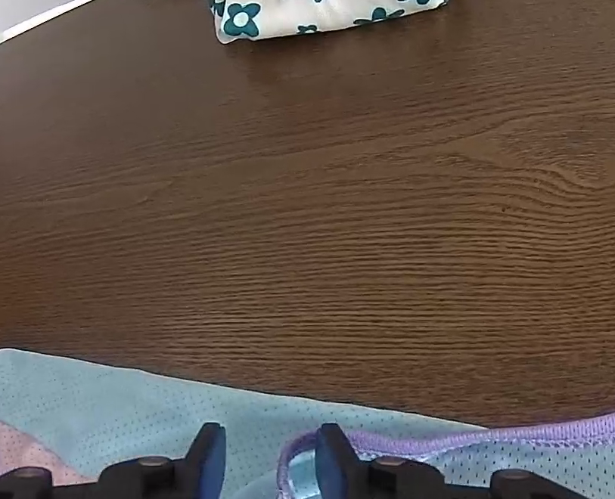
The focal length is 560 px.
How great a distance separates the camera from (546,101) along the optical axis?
24.1cm

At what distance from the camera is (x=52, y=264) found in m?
0.284

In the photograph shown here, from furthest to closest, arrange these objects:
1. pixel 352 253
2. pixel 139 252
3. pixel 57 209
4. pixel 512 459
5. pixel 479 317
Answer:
1. pixel 57 209
2. pixel 139 252
3. pixel 352 253
4. pixel 479 317
5. pixel 512 459

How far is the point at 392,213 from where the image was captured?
0.750 ft

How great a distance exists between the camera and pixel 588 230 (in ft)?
0.637

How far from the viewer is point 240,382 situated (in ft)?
0.662

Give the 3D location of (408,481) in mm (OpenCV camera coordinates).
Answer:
(17, 38, 87)

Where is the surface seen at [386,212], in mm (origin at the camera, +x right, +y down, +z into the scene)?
(32, -15, 230)

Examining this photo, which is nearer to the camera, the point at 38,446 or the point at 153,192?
the point at 38,446

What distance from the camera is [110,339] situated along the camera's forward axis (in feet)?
0.777

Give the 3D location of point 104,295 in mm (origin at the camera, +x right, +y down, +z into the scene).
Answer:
(-96, 21, 254)

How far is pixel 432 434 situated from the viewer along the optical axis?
165mm

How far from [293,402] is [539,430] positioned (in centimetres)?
8.3

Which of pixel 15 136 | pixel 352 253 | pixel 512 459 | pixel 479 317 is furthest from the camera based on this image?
pixel 15 136

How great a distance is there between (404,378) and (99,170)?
0.230 meters

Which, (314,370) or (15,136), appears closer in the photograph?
(314,370)

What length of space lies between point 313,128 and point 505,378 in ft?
0.521

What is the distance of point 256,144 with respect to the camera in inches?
11.24

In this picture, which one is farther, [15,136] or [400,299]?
[15,136]

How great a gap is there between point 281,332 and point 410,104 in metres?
0.131

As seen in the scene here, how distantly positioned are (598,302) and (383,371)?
0.260ft

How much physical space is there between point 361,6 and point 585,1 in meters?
0.134

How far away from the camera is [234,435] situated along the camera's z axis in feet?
0.604
